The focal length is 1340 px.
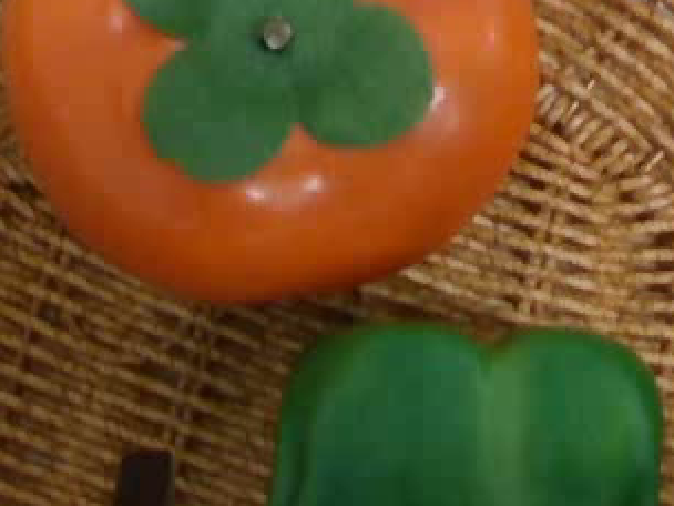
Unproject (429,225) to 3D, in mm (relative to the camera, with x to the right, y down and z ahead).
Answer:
(15, -4, 215)

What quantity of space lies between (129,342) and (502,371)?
89mm

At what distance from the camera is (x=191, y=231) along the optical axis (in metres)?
0.207

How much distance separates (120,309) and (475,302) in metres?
0.070

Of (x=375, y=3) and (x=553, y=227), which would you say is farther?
(x=553, y=227)

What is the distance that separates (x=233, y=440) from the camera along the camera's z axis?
0.257 meters

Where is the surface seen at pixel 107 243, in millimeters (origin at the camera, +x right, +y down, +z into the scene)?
(-37, -2, 215)

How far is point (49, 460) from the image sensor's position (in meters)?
0.257

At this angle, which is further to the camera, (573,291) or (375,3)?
(573,291)

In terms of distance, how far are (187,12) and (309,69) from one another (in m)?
0.020

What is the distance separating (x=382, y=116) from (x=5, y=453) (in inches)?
4.22

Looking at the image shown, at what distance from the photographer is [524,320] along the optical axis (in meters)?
0.261

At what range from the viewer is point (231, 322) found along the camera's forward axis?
0.263 m

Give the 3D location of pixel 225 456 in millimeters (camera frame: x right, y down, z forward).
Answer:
(-22, 39, 257)

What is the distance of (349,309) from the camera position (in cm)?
26.3

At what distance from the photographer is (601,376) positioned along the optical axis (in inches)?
8.06

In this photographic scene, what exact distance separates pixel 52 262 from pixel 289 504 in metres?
0.091

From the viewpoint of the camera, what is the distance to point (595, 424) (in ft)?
0.659

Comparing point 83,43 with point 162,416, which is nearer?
point 83,43

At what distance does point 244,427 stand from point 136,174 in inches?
2.79

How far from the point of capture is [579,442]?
19.9 cm
